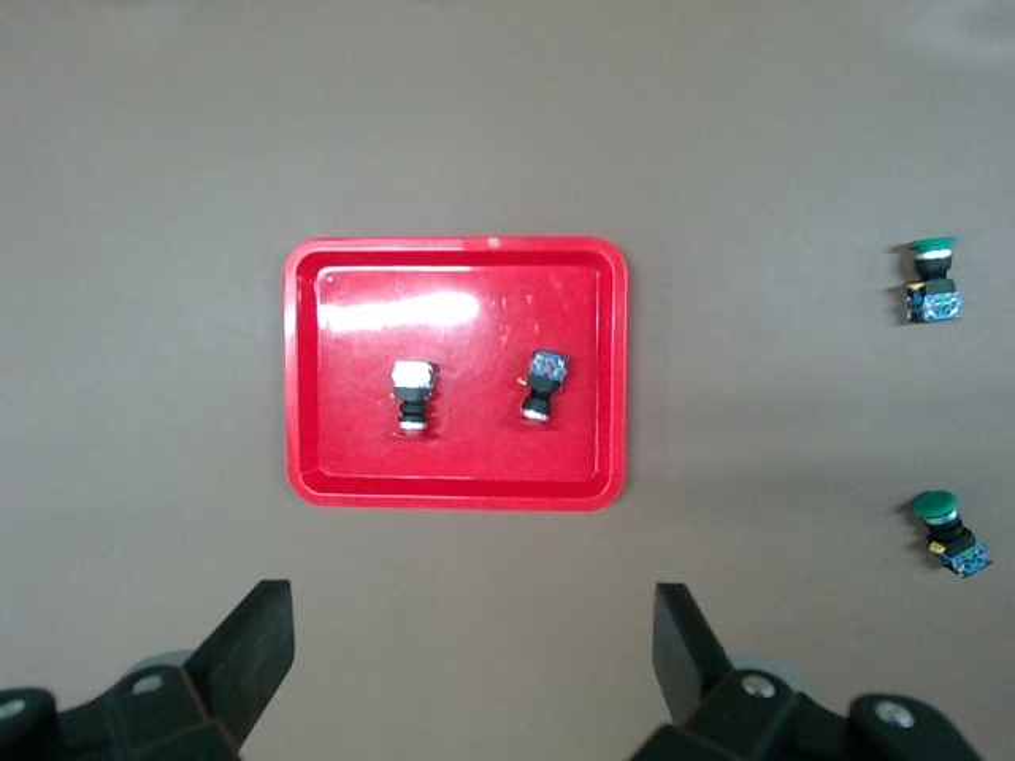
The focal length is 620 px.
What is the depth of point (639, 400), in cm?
62.0
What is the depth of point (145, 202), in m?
0.628
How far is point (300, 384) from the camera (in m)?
0.610
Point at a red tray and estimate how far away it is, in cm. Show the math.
Position in the image: (467, 305)
Opposite edges: (286, 374), (624, 374)
Apparent size = 624 - 286 = 338 px
True size ≈ 33.1 cm
Depth = focal length * true size / apparent size = 620 * 33.1 / 338 = 60.7 cm
